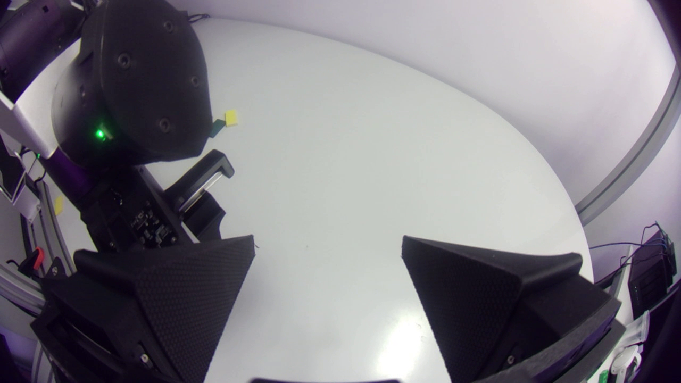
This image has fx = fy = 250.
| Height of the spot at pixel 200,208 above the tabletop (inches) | 5 |
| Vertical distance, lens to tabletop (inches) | 11 |
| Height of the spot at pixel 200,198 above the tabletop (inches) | 5 |
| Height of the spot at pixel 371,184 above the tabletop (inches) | 0 |
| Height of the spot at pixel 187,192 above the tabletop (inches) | 6 |
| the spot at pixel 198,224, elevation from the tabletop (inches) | 5 |
